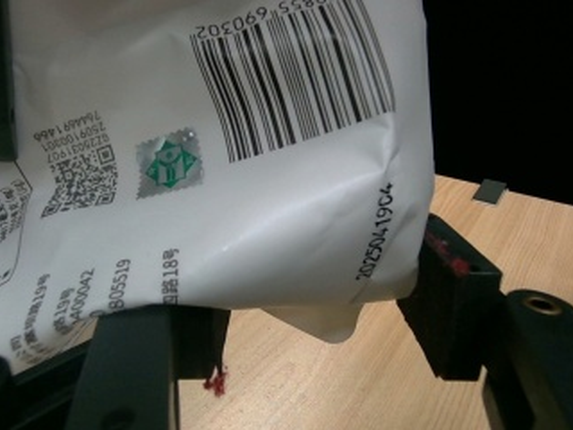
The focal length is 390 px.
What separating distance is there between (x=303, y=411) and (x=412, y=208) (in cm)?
16.2

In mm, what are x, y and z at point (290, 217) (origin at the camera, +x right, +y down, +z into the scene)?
(1, 0, 62)

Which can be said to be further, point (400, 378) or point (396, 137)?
point (400, 378)

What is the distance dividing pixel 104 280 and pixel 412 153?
0.056 meters

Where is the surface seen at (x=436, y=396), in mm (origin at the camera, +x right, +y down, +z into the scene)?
(77, 94, 201)

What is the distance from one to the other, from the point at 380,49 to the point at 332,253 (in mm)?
34

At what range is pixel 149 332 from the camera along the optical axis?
0.058 m

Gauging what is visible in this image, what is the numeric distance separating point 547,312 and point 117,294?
72 mm

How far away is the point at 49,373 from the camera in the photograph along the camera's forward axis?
2.34 inches

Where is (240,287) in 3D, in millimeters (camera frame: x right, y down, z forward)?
(-8, 12, 64)

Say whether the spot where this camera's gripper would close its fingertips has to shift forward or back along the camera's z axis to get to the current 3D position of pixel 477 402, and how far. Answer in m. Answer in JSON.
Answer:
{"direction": "forward", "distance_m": 0.084}

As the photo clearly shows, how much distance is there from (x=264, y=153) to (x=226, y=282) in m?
0.023

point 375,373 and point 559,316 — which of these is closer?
point 559,316

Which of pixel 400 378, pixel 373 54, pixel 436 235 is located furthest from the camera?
pixel 400 378

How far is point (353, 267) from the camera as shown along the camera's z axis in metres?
0.069

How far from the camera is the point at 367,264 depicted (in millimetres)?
69

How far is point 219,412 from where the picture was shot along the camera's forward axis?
19.6cm

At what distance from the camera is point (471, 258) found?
0.243 ft

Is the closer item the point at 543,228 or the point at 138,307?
the point at 138,307

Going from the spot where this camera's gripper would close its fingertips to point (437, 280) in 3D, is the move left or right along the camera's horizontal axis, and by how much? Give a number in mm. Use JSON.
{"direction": "right", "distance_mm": 23}

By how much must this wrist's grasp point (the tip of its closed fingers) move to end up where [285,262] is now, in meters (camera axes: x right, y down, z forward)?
(-0.007, 0.000, -0.050)

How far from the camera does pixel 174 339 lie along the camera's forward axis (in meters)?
0.064

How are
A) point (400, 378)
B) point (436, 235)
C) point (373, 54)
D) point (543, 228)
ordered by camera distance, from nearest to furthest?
point (373, 54)
point (436, 235)
point (400, 378)
point (543, 228)

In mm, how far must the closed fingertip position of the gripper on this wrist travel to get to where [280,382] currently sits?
127

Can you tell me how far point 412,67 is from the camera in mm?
63

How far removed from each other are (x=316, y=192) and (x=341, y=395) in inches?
6.76

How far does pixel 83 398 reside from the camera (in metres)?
0.047
